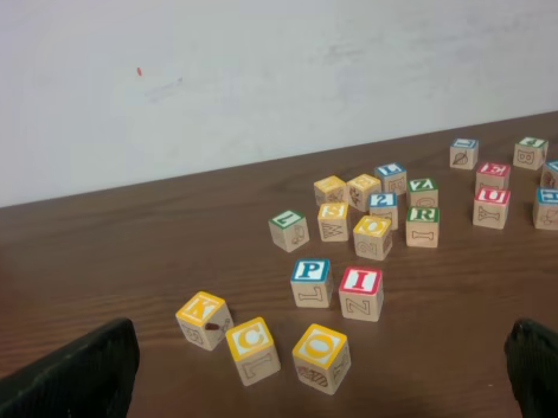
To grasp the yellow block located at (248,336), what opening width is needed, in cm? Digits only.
2.9
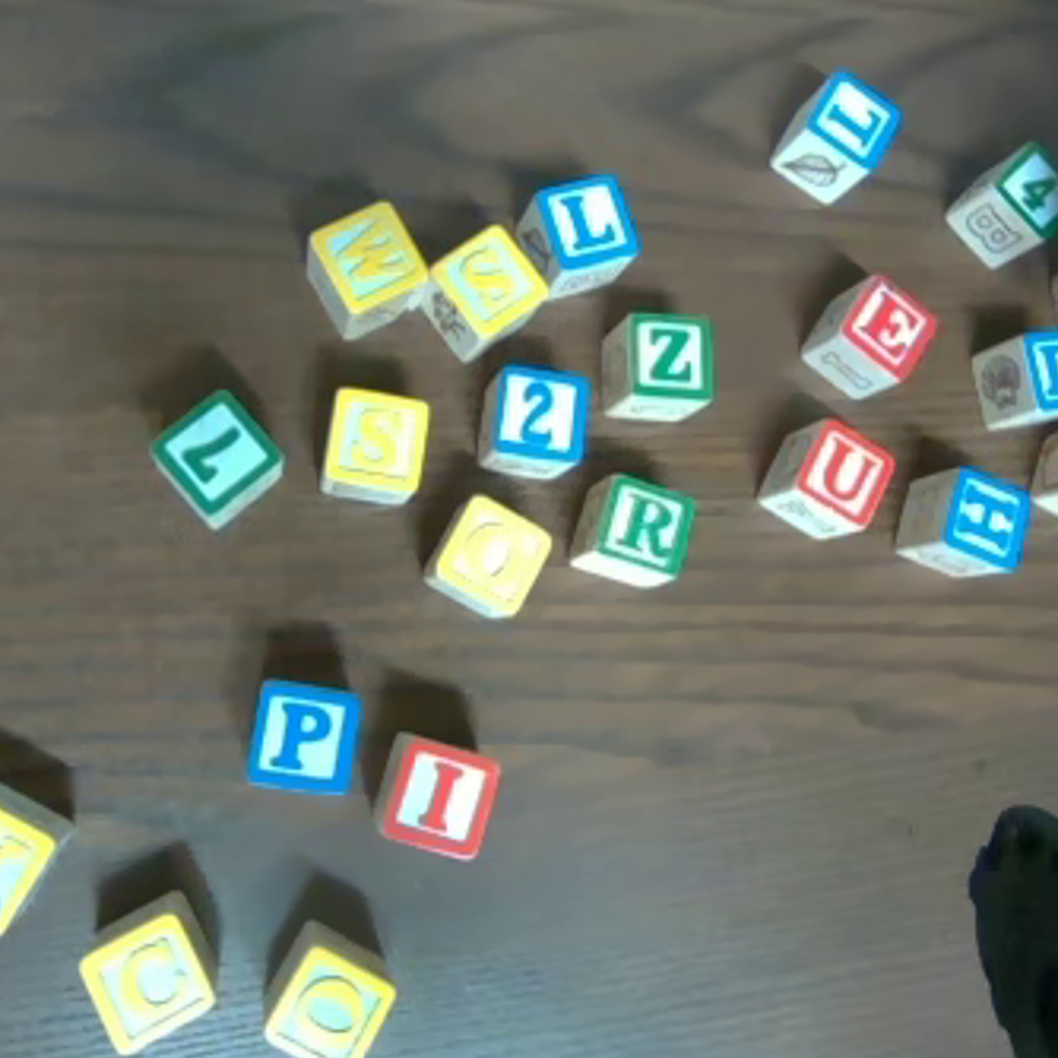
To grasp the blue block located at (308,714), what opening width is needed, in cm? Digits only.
3.0
